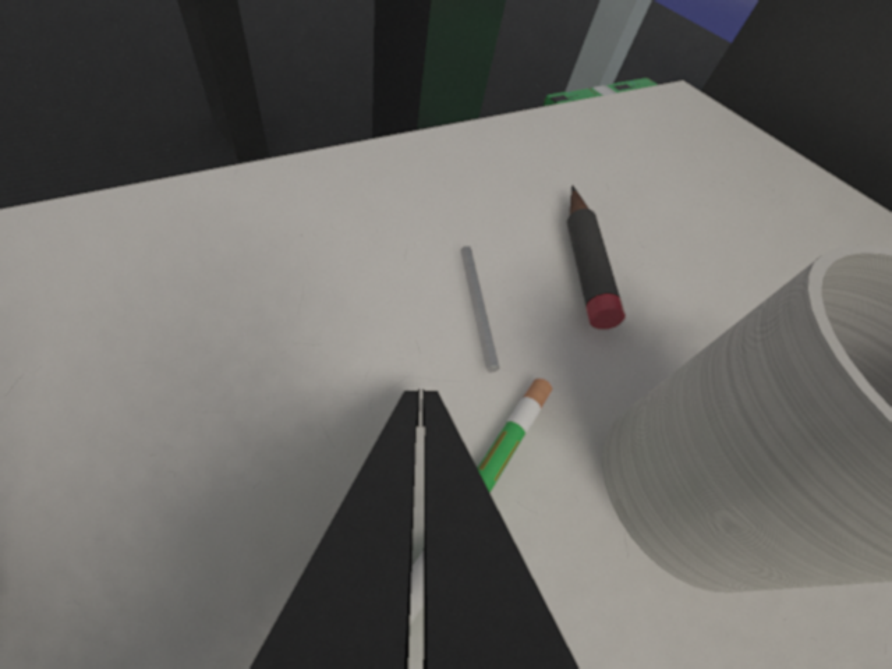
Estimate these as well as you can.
For the fingers to line up with the driver bit, the hand should shift 2.8 centimetres right.
Measured along the approach axis, the fingertips are short of the surface at x=195, y=264 by 6.1 centimetres.
With the gripper as reference, the marker near x=594, y=266 sits to the right.
In its own frame, the gripper should go toward the surface at x=195, y=264 by 10.4 centimetres left and 4.2 centimetres up.
Before approaching the surface at x=537, y=346, the arm must first move 5.5 centimetres right and 0.3 centimetres up.
